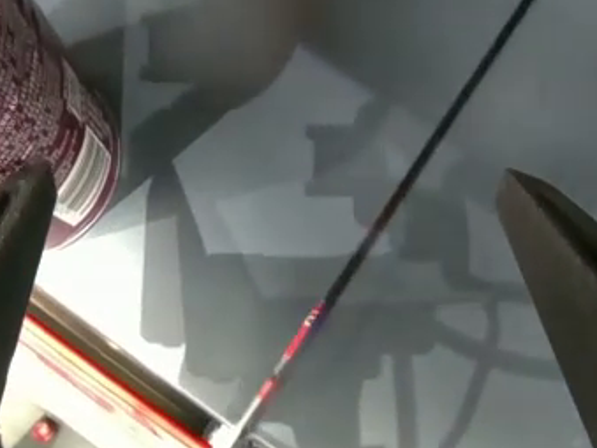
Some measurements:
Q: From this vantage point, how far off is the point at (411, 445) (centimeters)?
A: approximately 19.6 centimeters
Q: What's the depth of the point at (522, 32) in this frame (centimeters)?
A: approximately 22.9 centimeters
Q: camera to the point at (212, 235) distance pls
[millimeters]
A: approximately 198 millimeters
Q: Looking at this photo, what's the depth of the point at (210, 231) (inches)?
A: approximately 7.8 inches
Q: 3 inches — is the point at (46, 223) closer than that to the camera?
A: no
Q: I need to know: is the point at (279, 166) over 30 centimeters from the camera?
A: no
